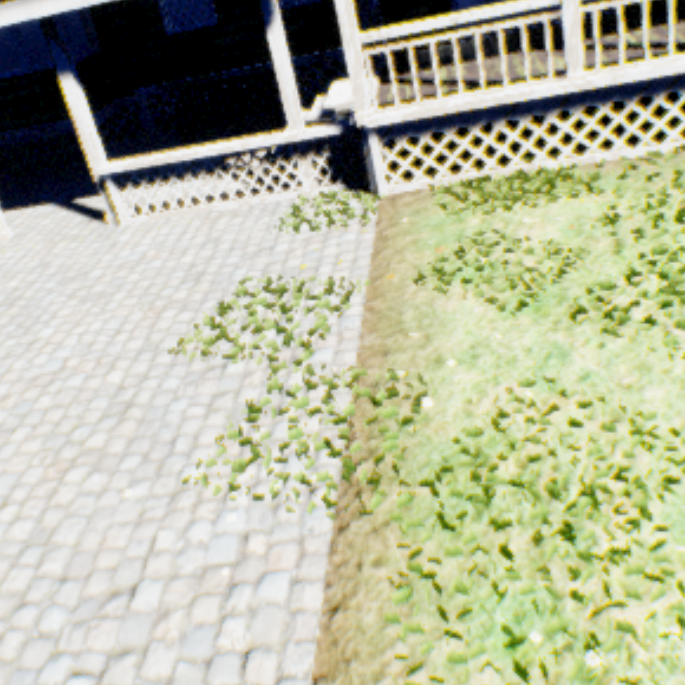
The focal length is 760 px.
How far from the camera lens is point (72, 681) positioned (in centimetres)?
449

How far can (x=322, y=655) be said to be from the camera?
4360mm

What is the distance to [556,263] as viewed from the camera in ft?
24.4

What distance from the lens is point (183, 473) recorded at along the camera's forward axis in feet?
19.2

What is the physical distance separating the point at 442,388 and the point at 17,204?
32.4 feet

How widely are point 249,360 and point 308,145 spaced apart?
422 cm

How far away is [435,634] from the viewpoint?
4.35m

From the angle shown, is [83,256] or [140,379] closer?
[140,379]

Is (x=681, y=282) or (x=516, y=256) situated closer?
(x=681, y=282)

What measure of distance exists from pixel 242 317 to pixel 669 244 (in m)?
4.21

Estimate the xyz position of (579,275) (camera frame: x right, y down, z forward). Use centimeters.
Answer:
(219, -67, 721)

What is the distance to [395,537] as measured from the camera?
16.3ft

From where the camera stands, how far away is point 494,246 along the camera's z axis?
802 cm

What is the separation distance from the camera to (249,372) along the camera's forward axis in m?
6.88

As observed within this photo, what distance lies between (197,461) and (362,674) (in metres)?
2.26

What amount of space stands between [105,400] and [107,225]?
485 cm

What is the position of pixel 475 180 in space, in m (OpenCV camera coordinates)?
(1.67, -2.10, 9.59)

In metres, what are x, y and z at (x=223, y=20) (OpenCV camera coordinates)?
(-2.25, -6.07, 13.42)

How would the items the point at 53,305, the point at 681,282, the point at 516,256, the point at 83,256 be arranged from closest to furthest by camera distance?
the point at 681,282, the point at 516,256, the point at 53,305, the point at 83,256

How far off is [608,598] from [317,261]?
5.08 m

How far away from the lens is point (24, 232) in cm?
1149

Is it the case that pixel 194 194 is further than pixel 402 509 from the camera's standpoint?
Yes

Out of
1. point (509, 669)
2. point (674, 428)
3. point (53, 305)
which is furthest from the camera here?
point (53, 305)
